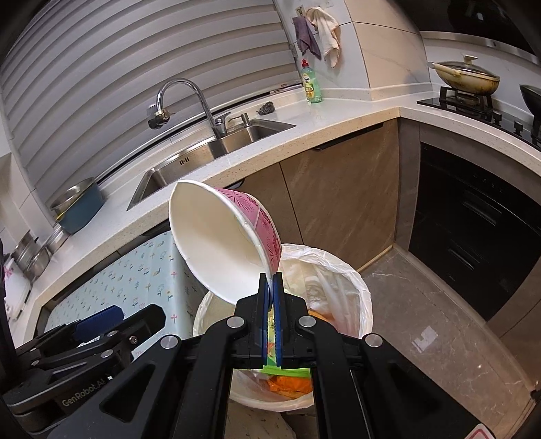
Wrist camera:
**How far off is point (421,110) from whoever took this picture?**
501 millimeters

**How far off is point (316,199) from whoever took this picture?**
651 millimeters

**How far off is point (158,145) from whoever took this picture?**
892 millimeters

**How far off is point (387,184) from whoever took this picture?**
759 millimeters

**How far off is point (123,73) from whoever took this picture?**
641 millimeters

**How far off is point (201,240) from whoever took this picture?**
134 millimeters

